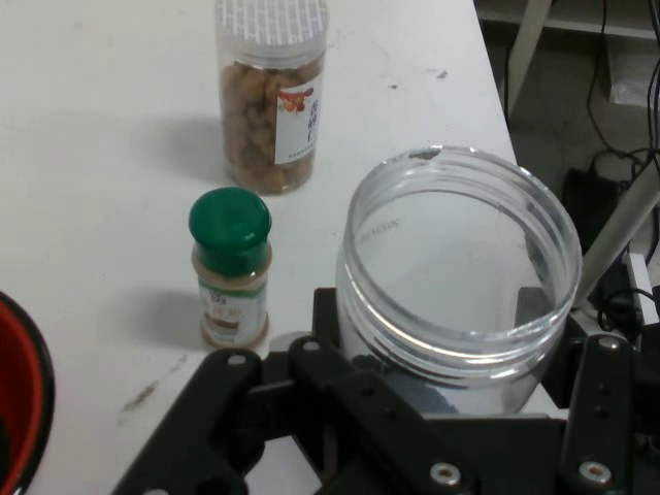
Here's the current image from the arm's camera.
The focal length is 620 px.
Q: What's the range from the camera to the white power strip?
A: approximately 107.3cm
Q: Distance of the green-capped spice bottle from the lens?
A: approximately 27.1cm
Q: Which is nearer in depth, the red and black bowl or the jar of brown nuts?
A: the red and black bowl
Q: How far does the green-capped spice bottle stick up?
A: approximately 10.3cm
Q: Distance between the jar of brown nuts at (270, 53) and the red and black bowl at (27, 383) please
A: approximately 20.1cm
